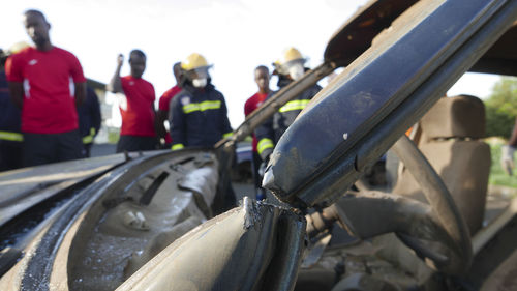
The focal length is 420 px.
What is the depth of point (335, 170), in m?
1.182
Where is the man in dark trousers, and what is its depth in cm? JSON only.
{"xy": [201, 119], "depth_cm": 368.0}
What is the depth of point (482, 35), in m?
1.244
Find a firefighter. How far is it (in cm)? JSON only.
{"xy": [291, 108], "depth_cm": 322.4}
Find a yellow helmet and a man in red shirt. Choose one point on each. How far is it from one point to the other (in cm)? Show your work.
Yellow helmet: pixel (194, 62), depth ≈ 390.8 cm
Man in red shirt: pixel (46, 95), depth ≈ 292.3 cm
Difference across the image ≈ 97.8 cm
Depth difference = 390.8 − 292.3 = 98.5 cm
Distance = √(difference across the image² + depth difference²) = √(97.8² + 98.5²) = 138.8 cm
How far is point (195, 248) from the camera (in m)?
1.164
